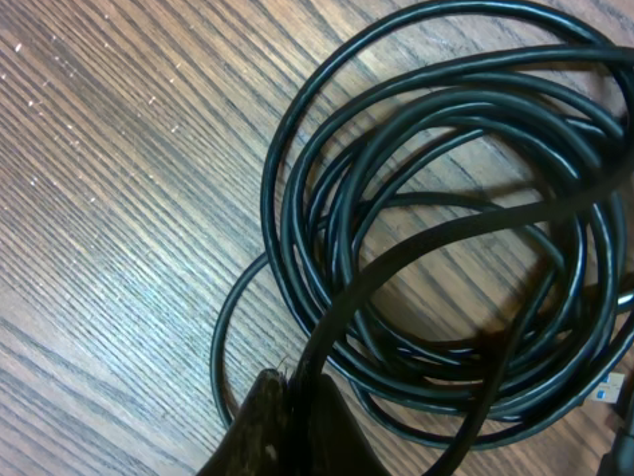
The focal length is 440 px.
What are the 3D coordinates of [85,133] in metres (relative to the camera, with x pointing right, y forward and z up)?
(-0.086, 0.157, 0.039)

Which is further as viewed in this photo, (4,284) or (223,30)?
(4,284)

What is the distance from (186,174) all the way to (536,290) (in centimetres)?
12.8

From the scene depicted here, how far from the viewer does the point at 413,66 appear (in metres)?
0.142

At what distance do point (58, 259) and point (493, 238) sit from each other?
0.164 metres

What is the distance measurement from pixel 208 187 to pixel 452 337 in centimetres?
10.4

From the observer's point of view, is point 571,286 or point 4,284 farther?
point 4,284

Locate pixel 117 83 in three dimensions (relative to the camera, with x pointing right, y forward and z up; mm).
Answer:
(-71, 152, 55)

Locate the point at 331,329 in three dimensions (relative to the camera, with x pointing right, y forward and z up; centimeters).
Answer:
(0.3, 9.1, -1.9)

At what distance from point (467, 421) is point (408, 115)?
10.2 centimetres

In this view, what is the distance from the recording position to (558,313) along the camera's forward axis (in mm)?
145

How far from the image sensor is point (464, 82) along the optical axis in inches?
5.42

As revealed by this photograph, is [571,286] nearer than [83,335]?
Yes

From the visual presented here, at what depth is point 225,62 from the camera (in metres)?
0.147

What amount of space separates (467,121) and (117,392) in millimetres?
170

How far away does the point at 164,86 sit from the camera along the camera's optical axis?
151mm

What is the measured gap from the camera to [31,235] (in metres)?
0.168

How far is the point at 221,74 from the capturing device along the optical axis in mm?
148

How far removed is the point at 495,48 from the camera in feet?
0.454

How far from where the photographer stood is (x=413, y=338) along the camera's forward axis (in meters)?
0.154

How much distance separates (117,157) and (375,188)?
0.312 feet
